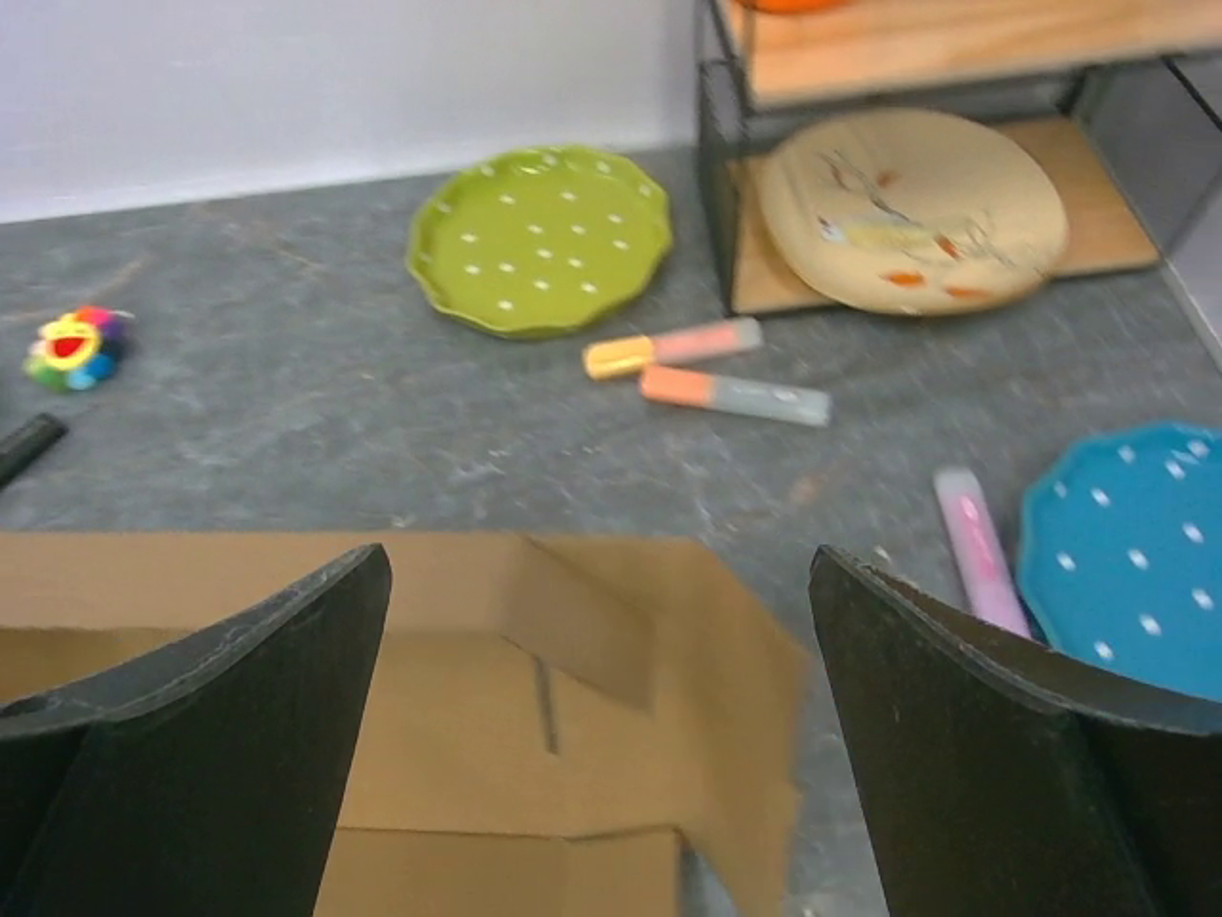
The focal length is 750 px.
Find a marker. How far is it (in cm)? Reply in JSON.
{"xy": [673, 386], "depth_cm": 47.4}
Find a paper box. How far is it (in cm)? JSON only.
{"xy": [537, 772], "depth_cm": 34.4}
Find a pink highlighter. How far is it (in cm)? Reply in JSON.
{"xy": [961, 495], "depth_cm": 42.0}
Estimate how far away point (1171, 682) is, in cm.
36.1
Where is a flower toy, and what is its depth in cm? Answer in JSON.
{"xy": [79, 348], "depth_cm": 54.0}
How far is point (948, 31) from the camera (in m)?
0.39
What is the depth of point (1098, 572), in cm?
39.3
